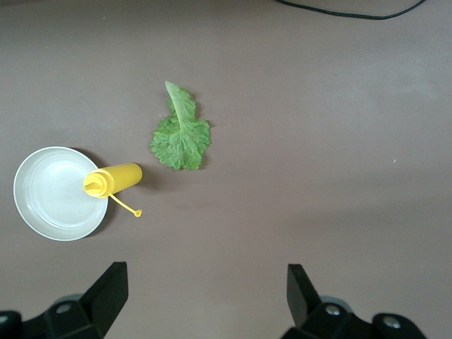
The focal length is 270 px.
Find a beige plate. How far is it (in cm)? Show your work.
Location: (56, 194)
Edges: (42, 148), (75, 239)
Size in the image = sqrt((75 - 42)^2 + (239 - 148)^2) = 97 px
Real size ≈ 19.8 cm
Depth = focal length * real size / size in the image = 270 * 19.8 / 97 = 55.1 cm
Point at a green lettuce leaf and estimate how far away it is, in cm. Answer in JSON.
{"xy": [181, 133], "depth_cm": 53.8}
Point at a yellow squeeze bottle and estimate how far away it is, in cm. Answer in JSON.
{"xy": [113, 178], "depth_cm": 43.8}
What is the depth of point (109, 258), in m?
0.597
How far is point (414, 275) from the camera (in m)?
0.572
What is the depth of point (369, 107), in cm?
53.2
